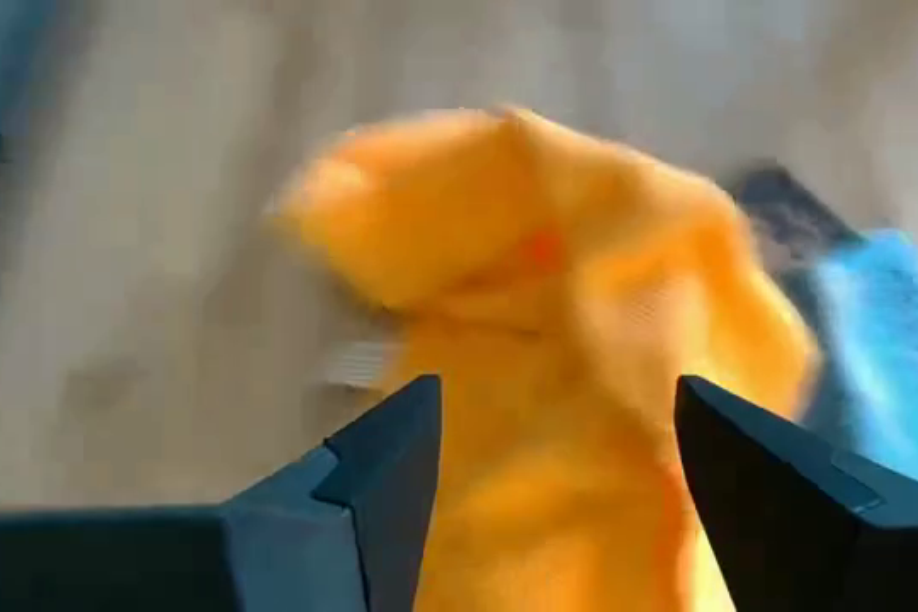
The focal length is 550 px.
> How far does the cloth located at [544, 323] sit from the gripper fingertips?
About 68 mm
